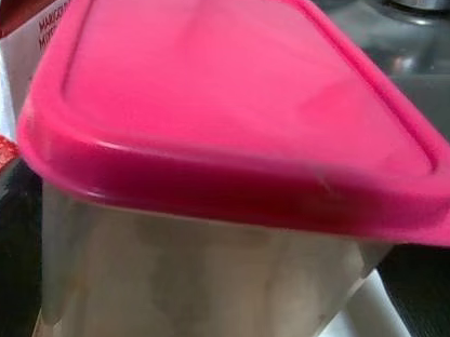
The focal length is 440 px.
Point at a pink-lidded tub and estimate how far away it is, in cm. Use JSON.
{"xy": [233, 163], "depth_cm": 5.3}
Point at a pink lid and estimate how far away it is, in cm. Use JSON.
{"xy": [197, 93], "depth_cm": 6.5}
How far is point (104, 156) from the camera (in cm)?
5.1
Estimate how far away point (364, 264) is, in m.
0.071
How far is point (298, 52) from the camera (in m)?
0.085
